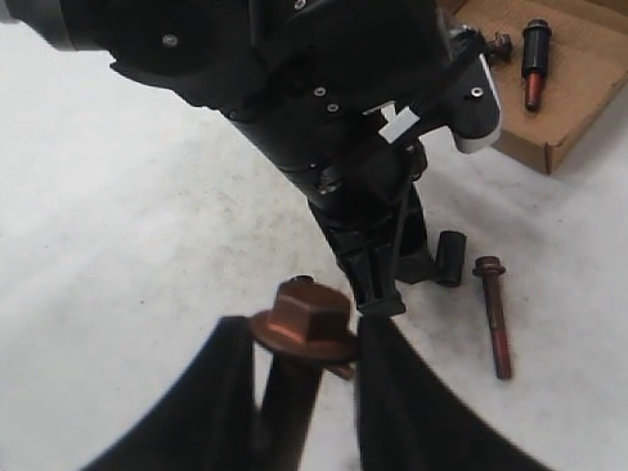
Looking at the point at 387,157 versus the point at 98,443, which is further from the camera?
the point at 98,443

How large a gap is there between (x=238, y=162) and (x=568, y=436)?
1.021 feet

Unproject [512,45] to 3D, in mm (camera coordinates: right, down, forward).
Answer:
(152, -145, 476)

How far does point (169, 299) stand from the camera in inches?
19.33

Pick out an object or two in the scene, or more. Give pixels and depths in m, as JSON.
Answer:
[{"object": "bolt", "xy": [286, 447], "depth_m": 0.116}, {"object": "cardboard box", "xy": [593, 119], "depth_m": 0.428}]

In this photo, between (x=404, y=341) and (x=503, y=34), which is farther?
(x=503, y=34)

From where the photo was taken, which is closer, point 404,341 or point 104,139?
point 404,341

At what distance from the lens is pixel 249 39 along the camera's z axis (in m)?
0.24

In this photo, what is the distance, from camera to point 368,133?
1.017 feet

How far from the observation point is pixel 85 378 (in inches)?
19.08

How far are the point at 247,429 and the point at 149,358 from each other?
390 mm

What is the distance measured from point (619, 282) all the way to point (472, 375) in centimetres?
10.6

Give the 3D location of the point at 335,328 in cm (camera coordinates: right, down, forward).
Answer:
(0.4, 1.7, 11.6)

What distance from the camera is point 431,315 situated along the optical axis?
0.42m

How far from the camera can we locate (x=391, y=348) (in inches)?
4.05

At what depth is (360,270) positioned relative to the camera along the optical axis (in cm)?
34.4

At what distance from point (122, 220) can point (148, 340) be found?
11.5 cm

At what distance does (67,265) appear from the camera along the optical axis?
0.54 meters
